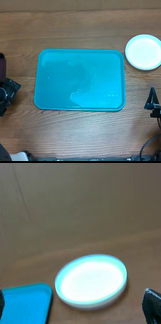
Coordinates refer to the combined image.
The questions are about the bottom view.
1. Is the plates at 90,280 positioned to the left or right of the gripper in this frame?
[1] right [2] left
1
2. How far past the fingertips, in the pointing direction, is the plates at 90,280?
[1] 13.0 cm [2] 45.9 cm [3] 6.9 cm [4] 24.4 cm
4
